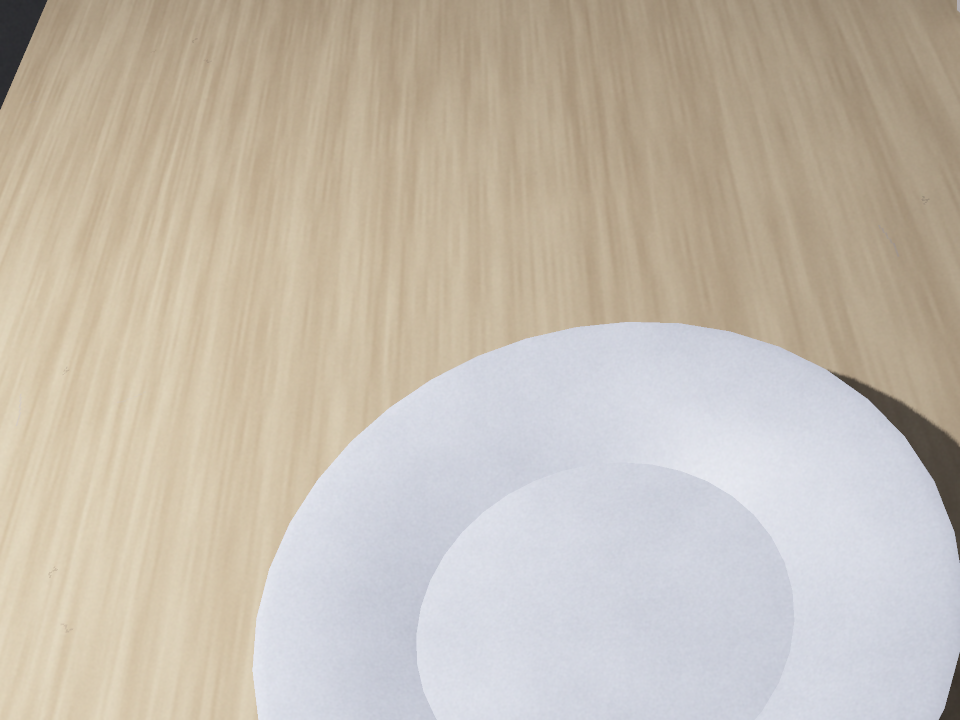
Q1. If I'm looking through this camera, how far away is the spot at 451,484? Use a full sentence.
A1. The estimated depth of the spot at 451,484 from the camera is 11.9 in.

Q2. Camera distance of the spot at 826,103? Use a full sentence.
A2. From the viewpoint of this photo, the spot at 826,103 is 14.8 in away.

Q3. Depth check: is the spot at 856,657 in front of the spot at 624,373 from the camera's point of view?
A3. yes

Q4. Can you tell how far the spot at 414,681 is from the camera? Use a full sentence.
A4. The distance from the camera to the spot at 414,681 is 10.8 in.

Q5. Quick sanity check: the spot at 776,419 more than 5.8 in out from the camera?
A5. yes

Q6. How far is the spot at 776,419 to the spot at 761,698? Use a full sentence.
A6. The segment joining the spot at 776,419 and the spot at 761,698 has a length of 2.5 in.

